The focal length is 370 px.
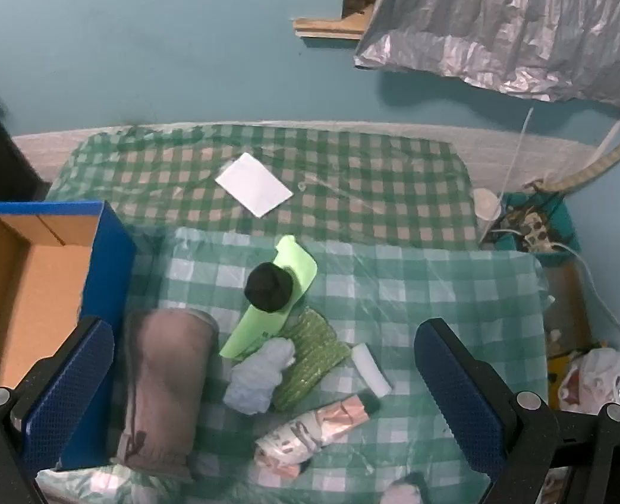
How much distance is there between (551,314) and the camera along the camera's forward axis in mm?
1163

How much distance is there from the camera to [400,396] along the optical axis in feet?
1.285

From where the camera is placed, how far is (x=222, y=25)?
2.211ft

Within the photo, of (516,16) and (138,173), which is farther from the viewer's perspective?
(138,173)

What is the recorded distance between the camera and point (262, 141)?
0.936 m

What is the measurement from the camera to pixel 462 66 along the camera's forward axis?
694mm

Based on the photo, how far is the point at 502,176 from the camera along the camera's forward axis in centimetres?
114.2

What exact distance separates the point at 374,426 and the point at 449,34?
2.464ft

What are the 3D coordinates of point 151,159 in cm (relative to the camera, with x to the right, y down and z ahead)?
(-44.3, -25.8, 94.1)

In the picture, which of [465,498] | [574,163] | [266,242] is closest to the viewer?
[465,498]

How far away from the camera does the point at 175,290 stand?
0.436m

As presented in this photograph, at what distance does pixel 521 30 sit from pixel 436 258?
1.815 feet

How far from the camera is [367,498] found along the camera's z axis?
33.4 cm

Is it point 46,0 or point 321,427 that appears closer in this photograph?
point 321,427

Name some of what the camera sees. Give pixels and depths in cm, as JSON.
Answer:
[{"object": "green checked tablecloth", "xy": [427, 298], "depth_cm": 44.9}, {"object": "folded brown-grey cloth", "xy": [166, 387], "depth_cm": 34.5}, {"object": "white paper", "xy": [255, 185], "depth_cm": 89.7}, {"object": "small white block", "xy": [371, 369], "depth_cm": 39.5}, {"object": "patterned roll", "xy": [308, 434], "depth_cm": 32.5}, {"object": "pale blue cloth", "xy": [261, 375], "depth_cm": 34.9}]

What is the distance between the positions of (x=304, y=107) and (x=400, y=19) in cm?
36.2

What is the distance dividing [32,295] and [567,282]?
1.641m

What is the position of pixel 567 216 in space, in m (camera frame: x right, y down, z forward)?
(1.031, -0.110, 1.192)
